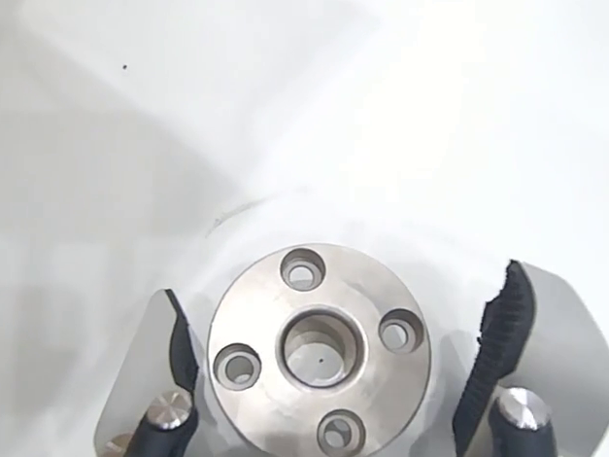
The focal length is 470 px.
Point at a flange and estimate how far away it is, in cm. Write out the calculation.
Position in the image: (363, 394)
Edge pixels: (207, 347), (431, 363)
Apparent size = sqrt((431 - 207)^2 + (363 - 347)^2) = 225 px
Real size ≈ 5.1 cm
Distance = focal length * real size / apparent size = 470 * 5.1 / 225 = 10.7 cm
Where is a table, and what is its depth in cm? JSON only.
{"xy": [592, 89], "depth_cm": 17.9}
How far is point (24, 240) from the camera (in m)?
0.152
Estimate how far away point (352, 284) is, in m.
0.112
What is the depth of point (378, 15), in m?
0.182
